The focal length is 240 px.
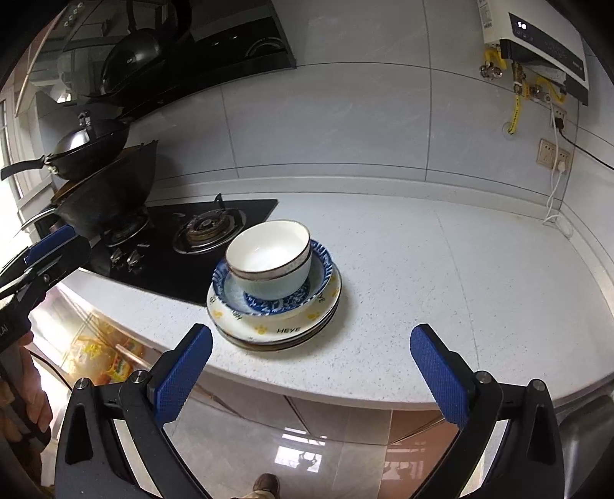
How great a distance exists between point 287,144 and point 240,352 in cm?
55.8

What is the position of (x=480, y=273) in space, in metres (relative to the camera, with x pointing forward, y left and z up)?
(0.373, -0.337, -0.030)

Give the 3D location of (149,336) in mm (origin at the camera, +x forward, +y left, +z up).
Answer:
(332, 279, -138)

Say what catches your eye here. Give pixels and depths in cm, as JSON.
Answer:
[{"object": "blue-patterned dish", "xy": [324, 261], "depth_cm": 32.1}, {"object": "black gas stove", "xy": [200, 230], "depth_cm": 53.7}, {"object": "white bowl", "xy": [269, 261], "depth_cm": 28.2}]

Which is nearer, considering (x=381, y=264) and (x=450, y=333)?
(x=450, y=333)

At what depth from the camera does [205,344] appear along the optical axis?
0.099 metres

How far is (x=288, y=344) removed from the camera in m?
0.272

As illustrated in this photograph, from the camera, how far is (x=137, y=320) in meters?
0.359

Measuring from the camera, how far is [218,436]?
0.799 meters

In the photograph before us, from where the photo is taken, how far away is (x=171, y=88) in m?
0.479

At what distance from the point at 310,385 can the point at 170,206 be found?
78.7cm

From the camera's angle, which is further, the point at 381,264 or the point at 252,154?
the point at 252,154

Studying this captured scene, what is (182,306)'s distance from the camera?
383 mm

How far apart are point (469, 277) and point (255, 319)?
382 millimetres

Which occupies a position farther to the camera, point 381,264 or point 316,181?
point 316,181

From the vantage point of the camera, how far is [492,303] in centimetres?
31.6

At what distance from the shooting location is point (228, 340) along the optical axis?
0.307m

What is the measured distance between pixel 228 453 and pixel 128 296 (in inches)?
33.47
